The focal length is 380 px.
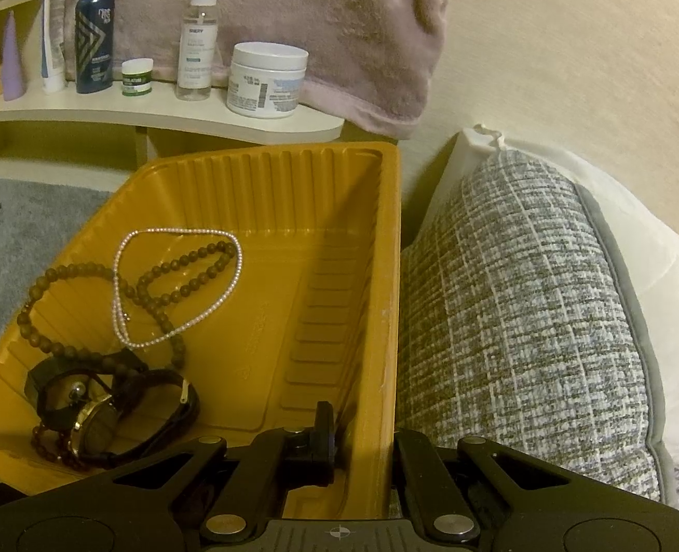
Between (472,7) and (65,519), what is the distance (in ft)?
1.388

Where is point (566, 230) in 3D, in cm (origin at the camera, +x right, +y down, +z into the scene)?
(12.7, -2.9, 19.2)

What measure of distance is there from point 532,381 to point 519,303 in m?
0.042

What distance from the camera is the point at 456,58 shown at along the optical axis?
328mm

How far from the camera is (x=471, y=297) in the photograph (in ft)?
0.677

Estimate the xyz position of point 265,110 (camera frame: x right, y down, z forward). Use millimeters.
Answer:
(-58, -133, 288)

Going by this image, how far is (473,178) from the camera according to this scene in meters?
0.257

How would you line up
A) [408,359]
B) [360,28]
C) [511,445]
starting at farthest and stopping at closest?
[360,28] → [408,359] → [511,445]

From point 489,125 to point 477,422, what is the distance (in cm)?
32.1

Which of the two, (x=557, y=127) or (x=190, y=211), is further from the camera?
(x=557, y=127)

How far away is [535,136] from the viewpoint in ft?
1.203

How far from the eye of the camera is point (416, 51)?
28.8 cm

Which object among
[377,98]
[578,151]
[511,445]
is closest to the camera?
[511,445]

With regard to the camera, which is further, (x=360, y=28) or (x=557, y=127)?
(x=557, y=127)

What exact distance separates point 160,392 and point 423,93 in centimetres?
31.2

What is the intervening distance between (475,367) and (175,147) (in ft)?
0.985

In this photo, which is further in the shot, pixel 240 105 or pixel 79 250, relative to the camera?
pixel 240 105

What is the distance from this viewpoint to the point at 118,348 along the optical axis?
0.708 ft

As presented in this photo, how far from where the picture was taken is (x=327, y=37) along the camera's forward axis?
0.294 metres

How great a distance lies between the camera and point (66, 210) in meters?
0.303

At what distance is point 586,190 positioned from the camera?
0.218 m

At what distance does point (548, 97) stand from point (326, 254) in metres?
0.294

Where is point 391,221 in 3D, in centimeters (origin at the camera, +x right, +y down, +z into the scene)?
(2.5, -2.6, 18.6)
